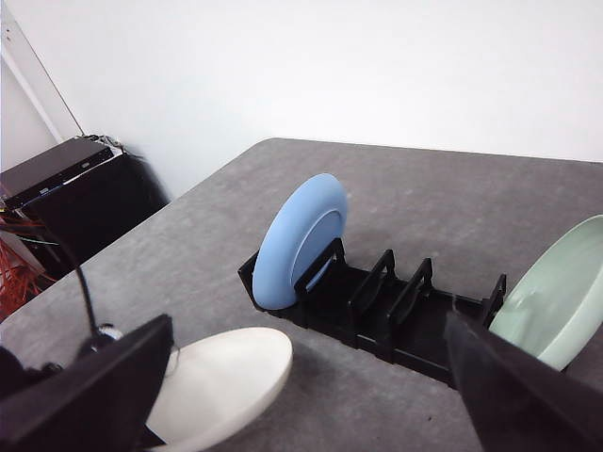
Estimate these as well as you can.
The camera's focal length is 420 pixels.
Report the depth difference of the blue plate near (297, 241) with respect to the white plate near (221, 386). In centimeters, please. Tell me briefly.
7.6 centimeters farther.

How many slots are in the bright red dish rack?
The dish rack is black, not red.

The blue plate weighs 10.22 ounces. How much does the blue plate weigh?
10.22 ounces

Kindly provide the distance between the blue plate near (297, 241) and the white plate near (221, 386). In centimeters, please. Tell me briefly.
Approximately 17.6 centimeters.

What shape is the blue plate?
Round

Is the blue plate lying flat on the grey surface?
No, it's standing in the rack

